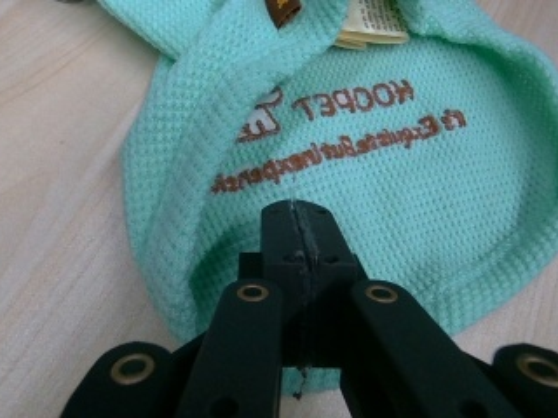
**For the log: distance between pixel (82, 39) and pixel (508, 326)?
Options: 14 in | 30 in | 3 in | 7 in**
7 in

**what is distance of pixel (65, 190) to the camera
Options: 4 in | 7 in | 16 in | 10 in**
4 in

**How far away does pixel (424, 70) sit from the point where this was shot?
Options: 10 in | 5 in**
5 in

**How far away does pixel (72, 28) sit from the point where this was shot?
Options: 5 in | 8 in**
5 in

